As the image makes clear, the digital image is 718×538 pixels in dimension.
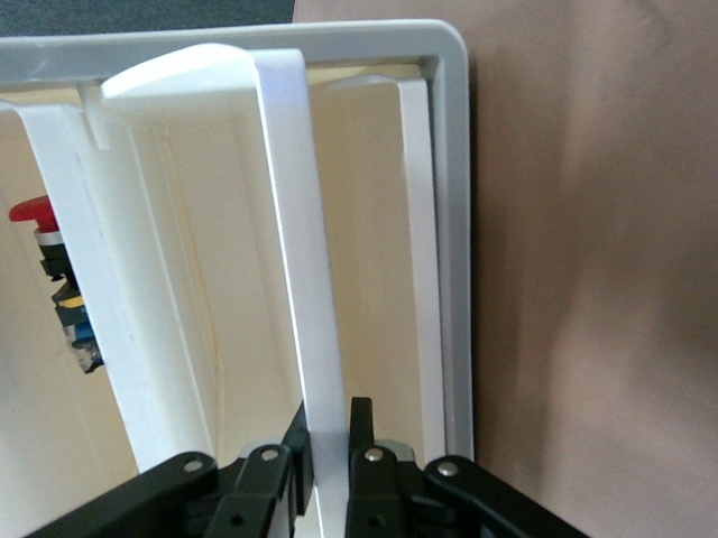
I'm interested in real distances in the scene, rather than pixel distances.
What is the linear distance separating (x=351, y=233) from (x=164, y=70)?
0.480ft

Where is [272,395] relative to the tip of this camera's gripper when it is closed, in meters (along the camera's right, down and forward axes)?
(-0.075, 0.052, 0.243)

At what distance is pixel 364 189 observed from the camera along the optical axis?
228mm

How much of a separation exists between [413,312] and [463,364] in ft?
0.124

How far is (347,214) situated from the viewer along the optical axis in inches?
9.83

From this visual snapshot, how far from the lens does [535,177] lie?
156mm

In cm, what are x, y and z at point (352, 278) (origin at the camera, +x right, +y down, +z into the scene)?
(-0.6, 0.3, 27.0)

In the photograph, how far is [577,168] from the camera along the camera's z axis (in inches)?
5.36

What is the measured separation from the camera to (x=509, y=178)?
0.170 metres

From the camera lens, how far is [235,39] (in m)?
0.144

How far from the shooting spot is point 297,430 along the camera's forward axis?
0.135m

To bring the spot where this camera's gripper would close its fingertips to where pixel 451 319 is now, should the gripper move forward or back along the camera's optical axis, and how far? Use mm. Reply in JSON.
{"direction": "forward", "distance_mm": 46}

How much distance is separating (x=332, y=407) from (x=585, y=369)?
0.087 metres

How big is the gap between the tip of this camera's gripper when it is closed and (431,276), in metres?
0.086

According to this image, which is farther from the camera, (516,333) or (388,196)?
(388,196)

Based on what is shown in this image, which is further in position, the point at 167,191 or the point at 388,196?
the point at 167,191

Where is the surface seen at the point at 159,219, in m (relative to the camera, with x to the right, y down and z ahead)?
(-0.110, -0.030, 0.235)

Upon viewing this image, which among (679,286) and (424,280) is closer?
(679,286)

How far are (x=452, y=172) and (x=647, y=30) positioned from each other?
9.0cm

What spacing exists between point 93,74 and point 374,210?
0.436ft

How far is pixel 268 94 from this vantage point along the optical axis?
10.2 centimetres

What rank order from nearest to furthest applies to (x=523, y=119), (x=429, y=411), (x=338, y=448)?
(x=338, y=448)
(x=523, y=119)
(x=429, y=411)

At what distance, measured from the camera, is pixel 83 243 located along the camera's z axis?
0.485 ft

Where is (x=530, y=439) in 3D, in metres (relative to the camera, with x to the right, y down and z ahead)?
(0.072, 0.072, 0.186)

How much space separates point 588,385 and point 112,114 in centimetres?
19.7

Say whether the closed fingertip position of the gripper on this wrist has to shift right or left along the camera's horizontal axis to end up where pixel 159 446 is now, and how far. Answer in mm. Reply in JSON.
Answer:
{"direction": "left", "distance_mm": 71}

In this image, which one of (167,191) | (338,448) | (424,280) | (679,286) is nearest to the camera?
(679,286)
